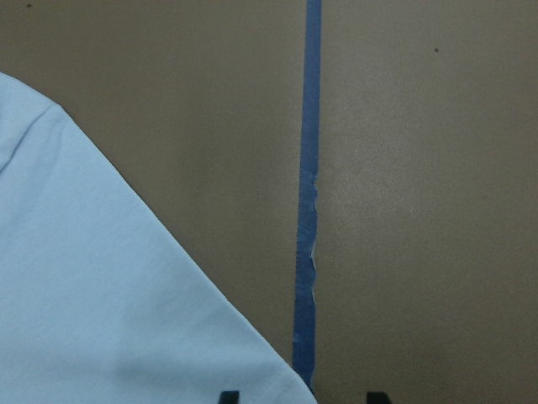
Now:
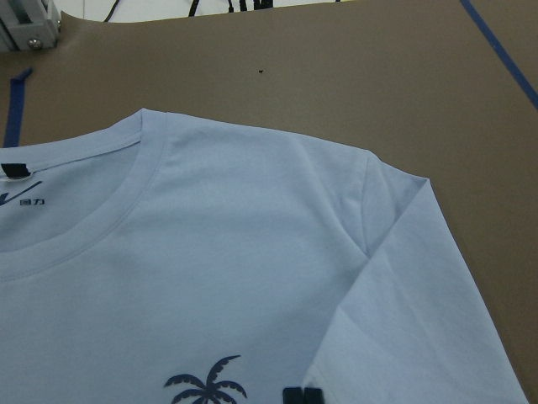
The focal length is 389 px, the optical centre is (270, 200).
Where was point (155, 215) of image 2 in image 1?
out of view
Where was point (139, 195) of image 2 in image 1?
out of view
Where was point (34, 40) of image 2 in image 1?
out of view
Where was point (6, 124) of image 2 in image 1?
out of view
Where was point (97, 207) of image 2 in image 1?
out of view
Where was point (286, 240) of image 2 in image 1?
out of view
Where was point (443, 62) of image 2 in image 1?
[233, 11]
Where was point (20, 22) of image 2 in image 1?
out of view
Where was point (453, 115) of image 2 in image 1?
[196, 78]
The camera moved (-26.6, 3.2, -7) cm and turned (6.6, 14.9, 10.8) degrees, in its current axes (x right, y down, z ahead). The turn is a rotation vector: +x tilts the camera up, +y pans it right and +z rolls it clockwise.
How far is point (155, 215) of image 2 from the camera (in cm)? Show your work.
Match in image 1: out of view, so can't triangulate
Depth by eye ≈ 24.9 cm
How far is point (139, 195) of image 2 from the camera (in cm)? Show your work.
Match in image 1: out of view, so can't triangulate
Depth by eye ≈ 25.5 cm
